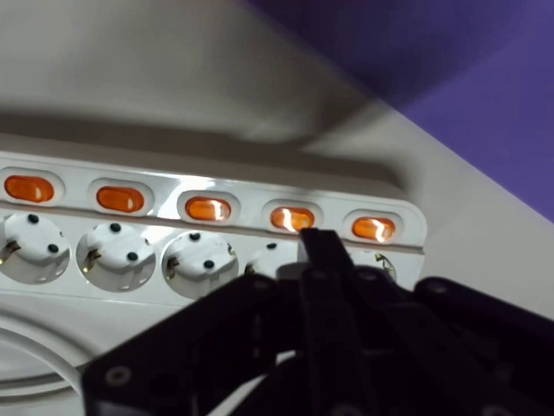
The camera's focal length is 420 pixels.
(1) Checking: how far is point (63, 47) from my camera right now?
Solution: 20.7 cm
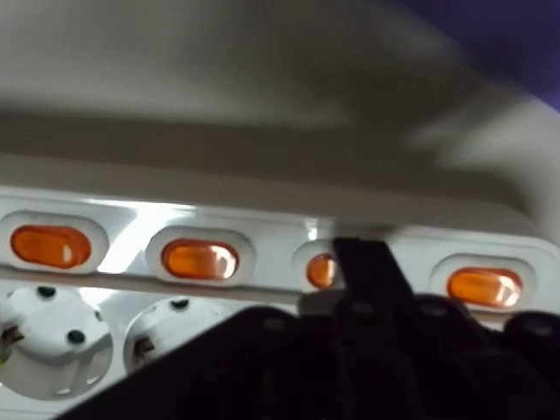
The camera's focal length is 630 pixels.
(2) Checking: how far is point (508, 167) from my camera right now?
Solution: 22.5 cm
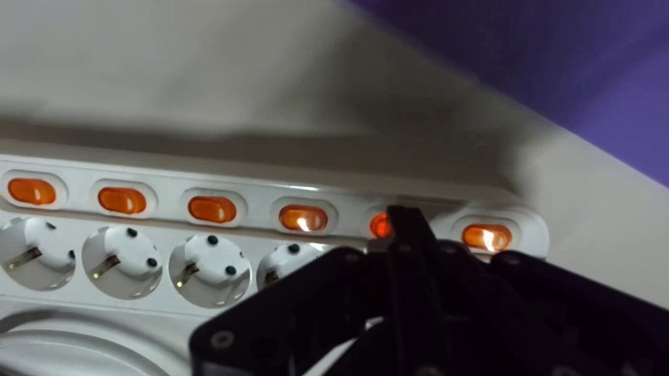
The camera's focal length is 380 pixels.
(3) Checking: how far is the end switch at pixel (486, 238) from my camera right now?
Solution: 17.9 cm
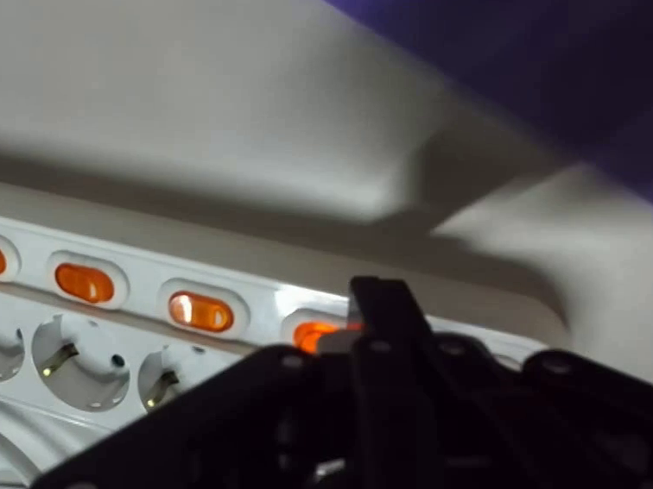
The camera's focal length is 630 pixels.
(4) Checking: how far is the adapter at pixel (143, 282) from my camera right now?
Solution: 20.6 cm
